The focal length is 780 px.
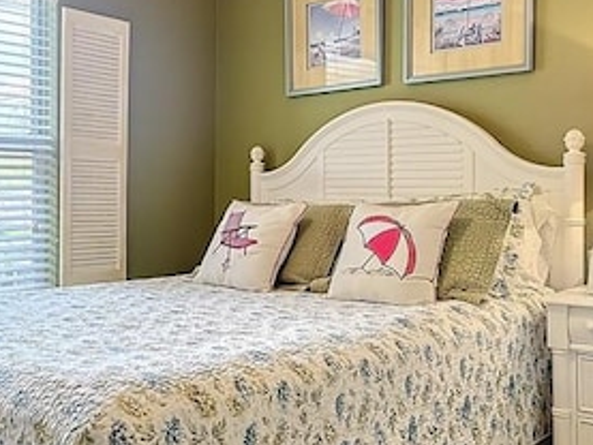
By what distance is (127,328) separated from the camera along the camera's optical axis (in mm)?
2212

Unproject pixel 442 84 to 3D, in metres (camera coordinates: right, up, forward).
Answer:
(0.65, 0.63, 3.51)

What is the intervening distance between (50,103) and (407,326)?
2.13 meters

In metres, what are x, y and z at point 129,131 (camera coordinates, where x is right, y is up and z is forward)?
(-0.86, 0.47, 3.93)

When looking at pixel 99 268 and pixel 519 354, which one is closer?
pixel 519 354

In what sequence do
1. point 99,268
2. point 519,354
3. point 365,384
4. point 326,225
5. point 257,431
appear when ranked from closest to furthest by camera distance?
point 257,431 → point 365,384 → point 519,354 → point 326,225 → point 99,268

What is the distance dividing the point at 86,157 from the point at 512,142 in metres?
1.96

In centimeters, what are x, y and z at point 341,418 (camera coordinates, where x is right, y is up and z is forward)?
(11, -47, 193)

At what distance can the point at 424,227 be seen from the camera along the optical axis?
2.79 m

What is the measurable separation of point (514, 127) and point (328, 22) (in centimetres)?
113

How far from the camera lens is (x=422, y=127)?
11.4ft

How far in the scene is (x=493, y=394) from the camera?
8.28 feet

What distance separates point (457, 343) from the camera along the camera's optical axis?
238 centimetres

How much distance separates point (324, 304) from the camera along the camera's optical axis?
264 cm

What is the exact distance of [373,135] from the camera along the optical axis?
3.62 m

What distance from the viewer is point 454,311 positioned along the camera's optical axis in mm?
2540

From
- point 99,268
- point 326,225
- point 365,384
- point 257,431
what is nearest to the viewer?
point 257,431

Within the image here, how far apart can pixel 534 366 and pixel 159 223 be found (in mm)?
2127

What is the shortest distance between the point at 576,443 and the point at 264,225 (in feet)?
4.53

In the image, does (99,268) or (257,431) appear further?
(99,268)

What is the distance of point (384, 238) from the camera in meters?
2.83

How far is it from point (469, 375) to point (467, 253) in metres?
0.52
